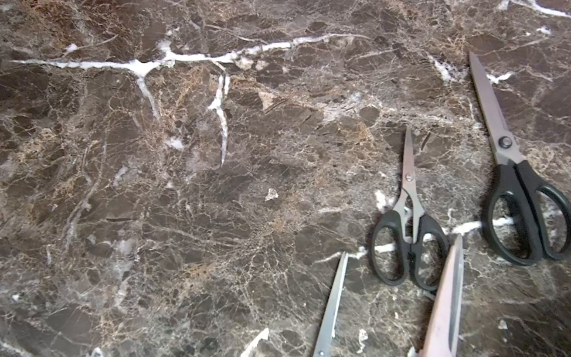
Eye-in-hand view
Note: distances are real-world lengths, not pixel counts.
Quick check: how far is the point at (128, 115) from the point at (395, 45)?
About 9.1 inches.

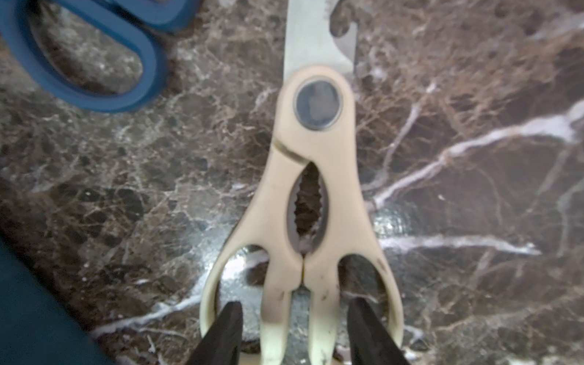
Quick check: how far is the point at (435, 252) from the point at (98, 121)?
About 5.6 inches.

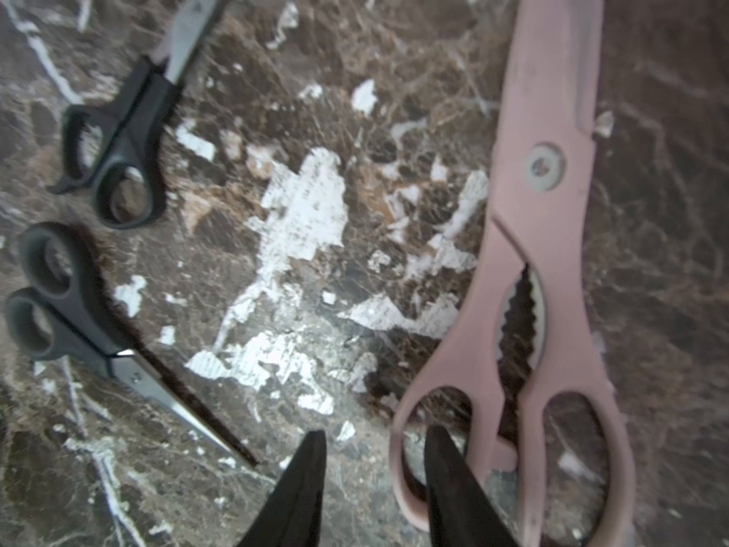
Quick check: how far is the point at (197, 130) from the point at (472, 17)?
About 4.0 inches.

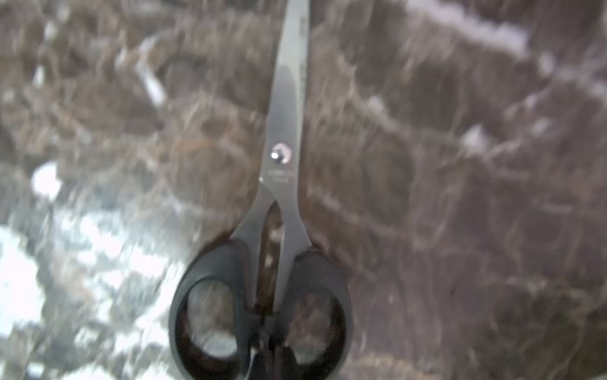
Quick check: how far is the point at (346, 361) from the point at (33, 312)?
About 4.3 inches.

